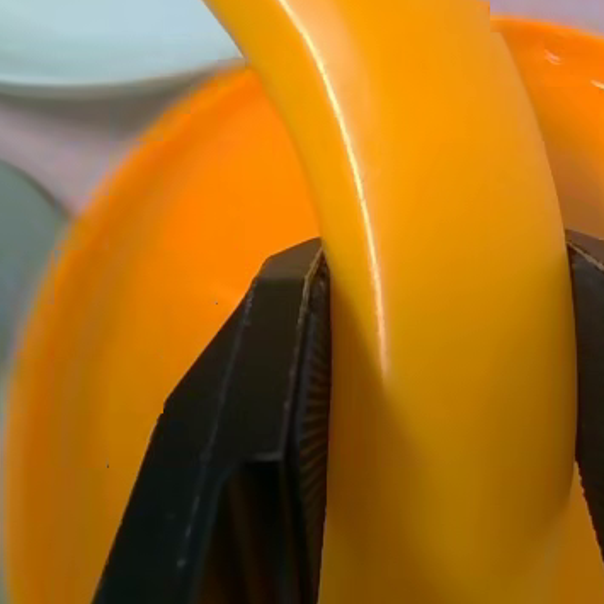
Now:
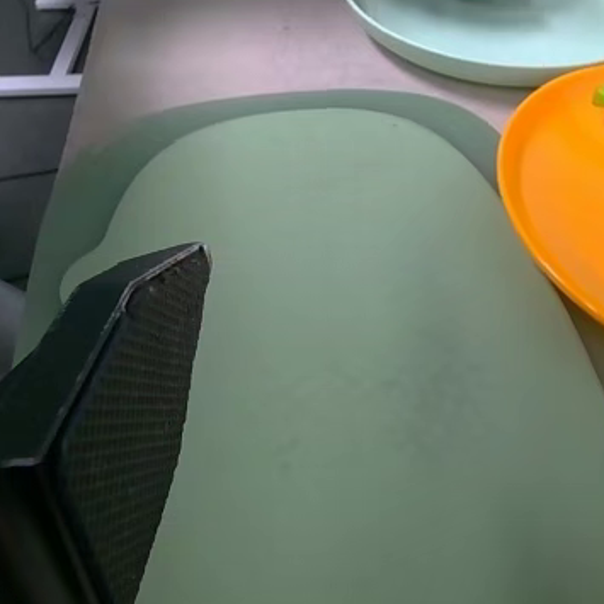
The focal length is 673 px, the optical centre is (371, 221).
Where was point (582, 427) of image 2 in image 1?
out of view
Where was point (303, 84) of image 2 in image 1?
out of view
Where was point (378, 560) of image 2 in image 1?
out of view
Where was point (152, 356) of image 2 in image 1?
on the gripper
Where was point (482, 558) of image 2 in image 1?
out of view
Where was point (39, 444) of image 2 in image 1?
on the gripper
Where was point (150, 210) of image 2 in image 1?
out of view
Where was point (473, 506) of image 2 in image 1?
out of view
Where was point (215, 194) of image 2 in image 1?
out of view
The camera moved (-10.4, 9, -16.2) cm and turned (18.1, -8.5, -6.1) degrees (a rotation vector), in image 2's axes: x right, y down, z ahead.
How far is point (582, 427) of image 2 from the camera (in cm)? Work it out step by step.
Match in image 1: out of view, so can't triangulate
Estimated depth ≈ 21.5 cm
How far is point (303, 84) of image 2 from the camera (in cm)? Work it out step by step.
Match in image 1: out of view, so can't triangulate
Estimated depth ≈ 35.6 cm
